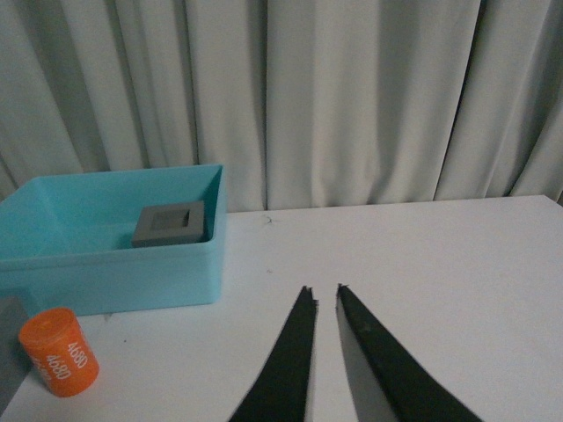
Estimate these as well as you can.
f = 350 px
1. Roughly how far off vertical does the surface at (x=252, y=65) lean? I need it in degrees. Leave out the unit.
2
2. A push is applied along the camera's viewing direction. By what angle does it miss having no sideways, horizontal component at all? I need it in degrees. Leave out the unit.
59
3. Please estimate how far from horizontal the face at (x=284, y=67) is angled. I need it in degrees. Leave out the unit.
86
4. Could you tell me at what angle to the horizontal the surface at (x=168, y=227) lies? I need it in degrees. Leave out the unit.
9
